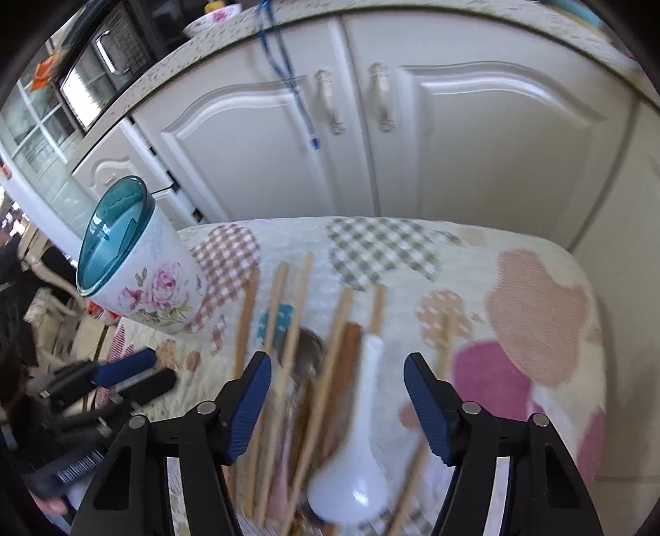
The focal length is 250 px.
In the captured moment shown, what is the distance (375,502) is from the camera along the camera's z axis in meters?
0.131

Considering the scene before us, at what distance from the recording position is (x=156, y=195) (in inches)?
19.00

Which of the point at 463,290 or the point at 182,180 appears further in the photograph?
the point at 182,180

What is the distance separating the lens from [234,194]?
1.628 ft

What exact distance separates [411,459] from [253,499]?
0.127 m

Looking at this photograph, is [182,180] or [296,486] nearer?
[296,486]

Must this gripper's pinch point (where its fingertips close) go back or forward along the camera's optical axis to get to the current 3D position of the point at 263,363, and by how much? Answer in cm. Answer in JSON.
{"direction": "back", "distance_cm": 2.0}

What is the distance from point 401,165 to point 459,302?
26.9 cm

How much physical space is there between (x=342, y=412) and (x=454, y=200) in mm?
390

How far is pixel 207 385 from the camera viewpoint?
0.203 metres

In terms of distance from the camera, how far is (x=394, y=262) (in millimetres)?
222

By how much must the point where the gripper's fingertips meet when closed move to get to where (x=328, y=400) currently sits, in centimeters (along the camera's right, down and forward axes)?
(-0.4, 4.2, 4.5)

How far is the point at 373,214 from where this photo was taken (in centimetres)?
47.9

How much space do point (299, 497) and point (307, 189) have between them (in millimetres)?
462

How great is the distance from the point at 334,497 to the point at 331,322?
0.454 ft

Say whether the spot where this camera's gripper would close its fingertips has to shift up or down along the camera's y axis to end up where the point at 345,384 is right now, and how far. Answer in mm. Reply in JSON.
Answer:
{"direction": "down", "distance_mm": 30}

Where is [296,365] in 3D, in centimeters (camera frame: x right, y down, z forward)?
(-2.9, 5.8, 19.6)

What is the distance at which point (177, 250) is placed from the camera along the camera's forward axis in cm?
20.9

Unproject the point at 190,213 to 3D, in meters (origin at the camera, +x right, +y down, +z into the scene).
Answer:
(-0.362, -0.202, 0.551)

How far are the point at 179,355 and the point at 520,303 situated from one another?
0.331 meters

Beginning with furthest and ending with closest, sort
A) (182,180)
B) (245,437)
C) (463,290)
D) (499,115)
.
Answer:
(182,180)
(499,115)
(463,290)
(245,437)

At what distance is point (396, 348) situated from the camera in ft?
0.613

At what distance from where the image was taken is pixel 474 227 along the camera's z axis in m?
0.222

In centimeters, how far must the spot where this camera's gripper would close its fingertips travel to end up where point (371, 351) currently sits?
6.0

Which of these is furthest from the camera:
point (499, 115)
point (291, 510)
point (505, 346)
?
point (499, 115)

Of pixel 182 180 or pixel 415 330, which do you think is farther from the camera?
pixel 182 180

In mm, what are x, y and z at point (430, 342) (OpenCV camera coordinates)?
(75, 38, 183)
